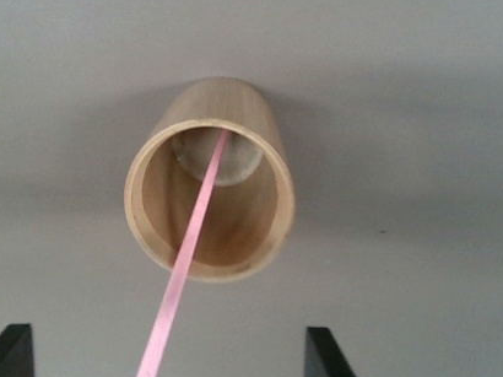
distance from fingertips to the tan-brown cup near (182, 161)?
=> ~18.3 cm
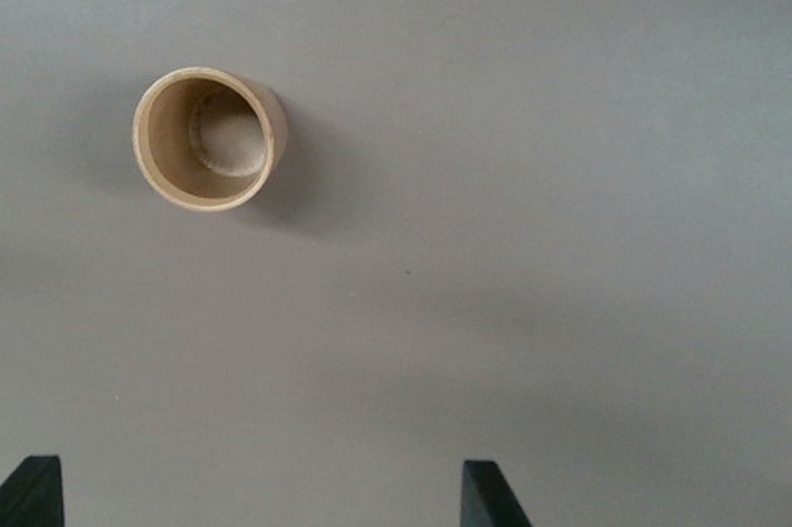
distance from fingertips to the tan-brown cup near (211, 128)?
=> ~36.6 cm
